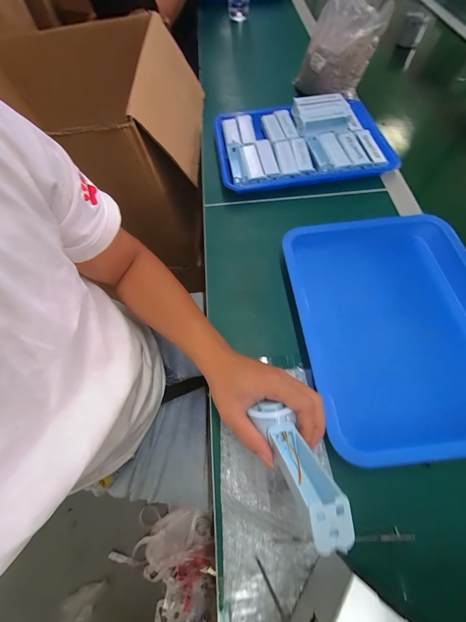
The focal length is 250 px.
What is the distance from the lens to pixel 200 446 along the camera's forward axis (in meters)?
0.444

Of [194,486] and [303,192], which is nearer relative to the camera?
[194,486]

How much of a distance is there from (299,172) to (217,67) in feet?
2.554

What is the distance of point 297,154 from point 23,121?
439mm

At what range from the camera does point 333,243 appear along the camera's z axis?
417mm

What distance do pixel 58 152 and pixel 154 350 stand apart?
0.297 metres

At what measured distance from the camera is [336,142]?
0.510 m

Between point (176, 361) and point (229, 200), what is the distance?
0.333 meters

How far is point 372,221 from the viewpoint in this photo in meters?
0.402

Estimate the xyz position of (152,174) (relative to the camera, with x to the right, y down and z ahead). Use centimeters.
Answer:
(-15.3, -25.7, 48.1)

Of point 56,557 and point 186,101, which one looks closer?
point 186,101

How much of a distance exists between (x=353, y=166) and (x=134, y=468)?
67.6cm

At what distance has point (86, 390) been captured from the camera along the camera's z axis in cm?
29.4

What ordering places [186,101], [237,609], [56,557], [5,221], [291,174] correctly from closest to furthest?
[5,221]
[237,609]
[291,174]
[186,101]
[56,557]

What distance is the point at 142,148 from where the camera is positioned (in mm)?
436

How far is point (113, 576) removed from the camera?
0.771 m

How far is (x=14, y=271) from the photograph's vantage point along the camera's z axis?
0.201 m

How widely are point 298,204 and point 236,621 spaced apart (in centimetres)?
57.0

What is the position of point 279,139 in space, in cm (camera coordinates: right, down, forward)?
(9.7, -35.4, 52.7)

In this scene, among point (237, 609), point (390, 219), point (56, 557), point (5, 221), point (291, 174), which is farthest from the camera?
point (56, 557)

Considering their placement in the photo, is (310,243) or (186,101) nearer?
(310,243)

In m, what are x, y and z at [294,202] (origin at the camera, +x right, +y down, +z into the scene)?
(0.117, -0.207, 0.488)

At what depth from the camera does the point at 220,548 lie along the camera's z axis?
10.27 inches
